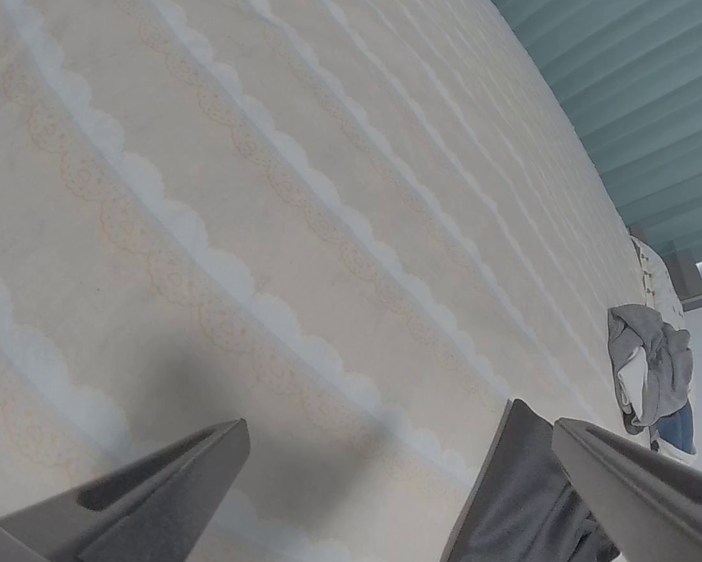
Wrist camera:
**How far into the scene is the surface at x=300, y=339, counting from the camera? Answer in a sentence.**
From where the picture was taken, the surface at x=300, y=339 is about 15.7 centimeters away.

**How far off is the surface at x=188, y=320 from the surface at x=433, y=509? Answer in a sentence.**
The direct distance between the surface at x=433, y=509 and the surface at x=188, y=320 works out to 16.8 centimeters.

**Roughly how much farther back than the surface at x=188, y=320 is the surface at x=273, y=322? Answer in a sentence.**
In this image, the surface at x=273, y=322 is behind the surface at x=188, y=320 by roughly 2.2 centimeters.

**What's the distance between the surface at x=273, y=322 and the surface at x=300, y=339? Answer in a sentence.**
Measured in 3D, the distance from the surface at x=273, y=322 to the surface at x=300, y=339 is 1.6 centimeters.

